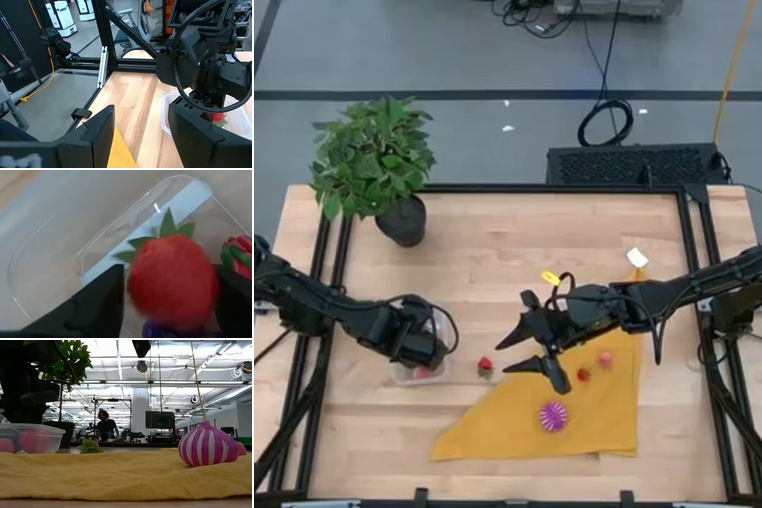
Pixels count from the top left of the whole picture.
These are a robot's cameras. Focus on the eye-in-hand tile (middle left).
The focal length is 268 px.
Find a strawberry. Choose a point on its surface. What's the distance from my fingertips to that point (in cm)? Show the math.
Where the fingertips would meet: pixel (169, 278), depth: about 11.0 cm
Strawberry: pixel (173, 281), depth: about 8.2 cm
Ahead = object depth - fingertip depth = 8.2 - 11.0 = -2.8 cm
Right of the fingertips: about -0.2 cm
Down from the fingertips: about -0.4 cm
Straight-line distance = sqrt(ahead^2 + right^2 + down^2) = sqrt((-2.8)^2 + (-0.2)^2 + (-0.4)^2) = 2.8 cm
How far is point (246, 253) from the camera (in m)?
0.110
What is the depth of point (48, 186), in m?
0.142
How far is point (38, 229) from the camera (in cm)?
14.3
